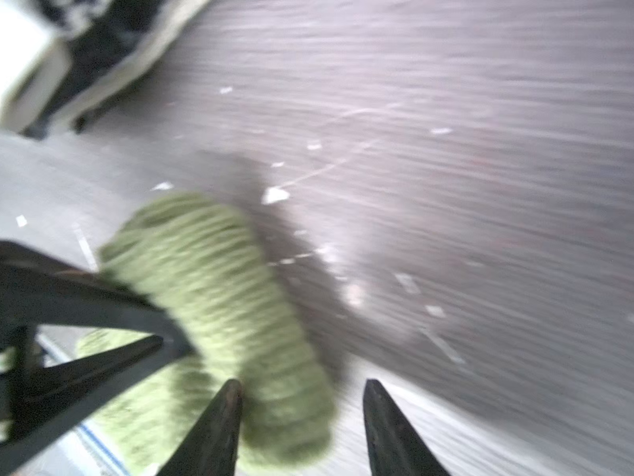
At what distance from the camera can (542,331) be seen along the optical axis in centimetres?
8.6

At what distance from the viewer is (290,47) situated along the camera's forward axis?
0.103m

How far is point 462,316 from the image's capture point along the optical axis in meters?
0.096

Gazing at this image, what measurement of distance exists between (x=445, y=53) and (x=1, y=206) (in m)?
0.419

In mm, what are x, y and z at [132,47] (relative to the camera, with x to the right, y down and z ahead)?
(-80, -77, 114)

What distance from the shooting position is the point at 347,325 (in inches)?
4.62

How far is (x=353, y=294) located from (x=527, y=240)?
0.062 meters

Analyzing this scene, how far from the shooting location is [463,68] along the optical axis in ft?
0.267

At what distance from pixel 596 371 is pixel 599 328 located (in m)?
0.013

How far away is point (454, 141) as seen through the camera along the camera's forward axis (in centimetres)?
8.6

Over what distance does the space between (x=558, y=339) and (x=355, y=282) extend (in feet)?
0.218

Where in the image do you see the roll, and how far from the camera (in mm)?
(221, 296), 100 mm

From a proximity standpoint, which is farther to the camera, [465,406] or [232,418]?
[465,406]

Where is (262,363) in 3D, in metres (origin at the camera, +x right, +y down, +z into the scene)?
(-0.020, 0.044, 0.099)

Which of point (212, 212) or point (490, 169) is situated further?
point (212, 212)

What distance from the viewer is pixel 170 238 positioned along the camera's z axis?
0.100 metres

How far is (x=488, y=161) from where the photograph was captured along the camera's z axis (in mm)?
84
